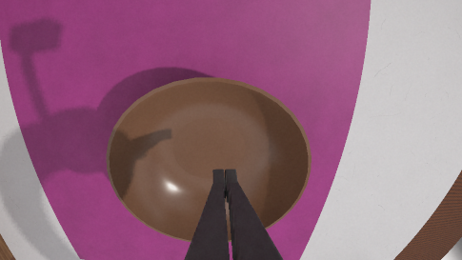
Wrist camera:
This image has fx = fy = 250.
Q1. Estimate how much forward motion is left before the fingertips draw even with the bowl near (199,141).
A1. 81 mm

Q2. Is pixel (13,116) still farther away than 200 mm along the line the tool tip is pointing? Answer yes or no.
A2. no

Q3. Which way is the bowl from the gripper, left or right?
A3. left

Q4. By how much, and which way, is pixel (394,212) off to the side of the gripper?
A4. right 311 mm

Q5. distance left right from fingers to pixel (13,116)?
A5. left 262 mm

Q6. Going 40 mm along the direction the fingers point: short of pixel (394,212) still? Answer yes or no.
A6. yes

